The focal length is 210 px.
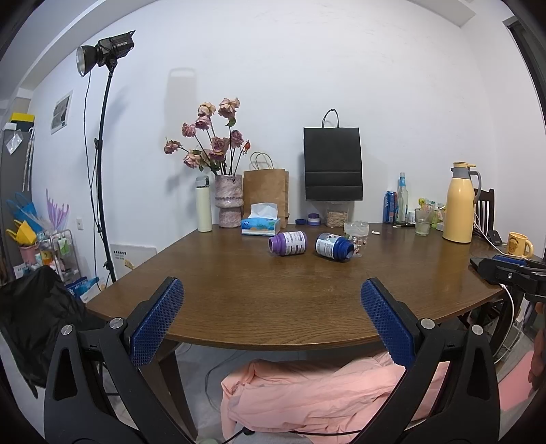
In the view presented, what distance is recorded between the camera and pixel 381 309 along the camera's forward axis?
82 millimetres

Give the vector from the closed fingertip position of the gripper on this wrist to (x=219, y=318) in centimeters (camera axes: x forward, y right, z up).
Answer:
(16.6, -8.1, -12.2)

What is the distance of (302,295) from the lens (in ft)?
1.201

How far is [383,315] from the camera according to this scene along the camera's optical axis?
8.0cm

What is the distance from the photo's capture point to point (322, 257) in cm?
55.6

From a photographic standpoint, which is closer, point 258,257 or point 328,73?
point 258,257

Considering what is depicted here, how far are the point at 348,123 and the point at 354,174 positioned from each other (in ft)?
0.977

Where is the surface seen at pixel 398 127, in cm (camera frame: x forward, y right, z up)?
(89.7, 67.7, 48.1)

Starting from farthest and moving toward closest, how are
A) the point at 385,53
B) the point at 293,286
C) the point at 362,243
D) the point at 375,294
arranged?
the point at 385,53 → the point at 362,243 → the point at 293,286 → the point at 375,294

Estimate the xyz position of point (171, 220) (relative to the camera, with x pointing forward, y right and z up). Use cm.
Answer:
(106.1, -54.7, -1.6)

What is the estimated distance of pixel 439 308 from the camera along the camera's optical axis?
9.97 inches

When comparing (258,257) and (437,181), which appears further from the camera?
(437,181)

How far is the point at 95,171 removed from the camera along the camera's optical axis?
1040 mm

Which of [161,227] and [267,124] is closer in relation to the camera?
[267,124]

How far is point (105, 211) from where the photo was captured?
1078 millimetres

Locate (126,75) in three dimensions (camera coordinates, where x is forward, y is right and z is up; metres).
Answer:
(0.909, -0.972, 0.951)

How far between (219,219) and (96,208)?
0.957 meters

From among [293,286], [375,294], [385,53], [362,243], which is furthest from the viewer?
[385,53]

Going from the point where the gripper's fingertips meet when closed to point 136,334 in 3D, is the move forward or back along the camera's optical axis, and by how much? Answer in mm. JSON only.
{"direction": "back", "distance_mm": 72}

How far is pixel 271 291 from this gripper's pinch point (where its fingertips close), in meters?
0.273

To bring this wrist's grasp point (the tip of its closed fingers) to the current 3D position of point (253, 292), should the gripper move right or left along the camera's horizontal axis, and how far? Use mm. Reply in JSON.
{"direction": "left", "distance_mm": 33}

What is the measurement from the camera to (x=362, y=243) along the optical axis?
525 mm

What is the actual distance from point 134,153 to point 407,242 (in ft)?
4.649

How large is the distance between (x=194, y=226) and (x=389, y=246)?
913 millimetres

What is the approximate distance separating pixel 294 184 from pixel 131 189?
3.072 ft

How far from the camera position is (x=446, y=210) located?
633 millimetres
